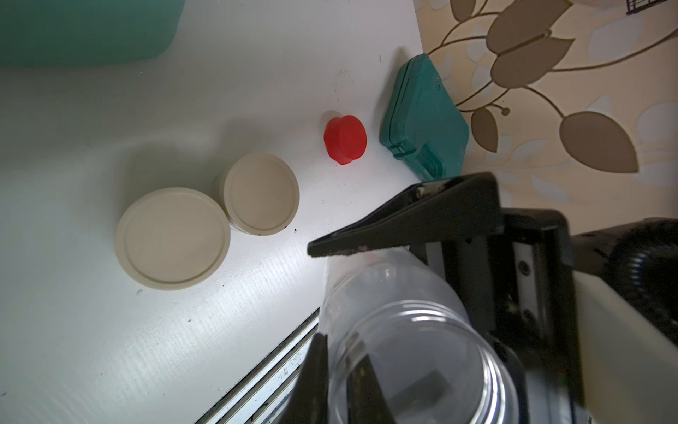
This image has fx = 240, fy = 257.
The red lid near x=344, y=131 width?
0.070 meters

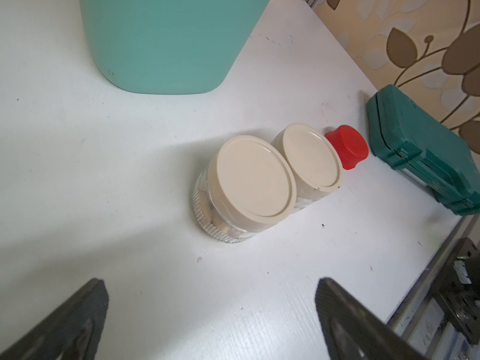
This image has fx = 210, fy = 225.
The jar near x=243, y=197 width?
0.070 meters

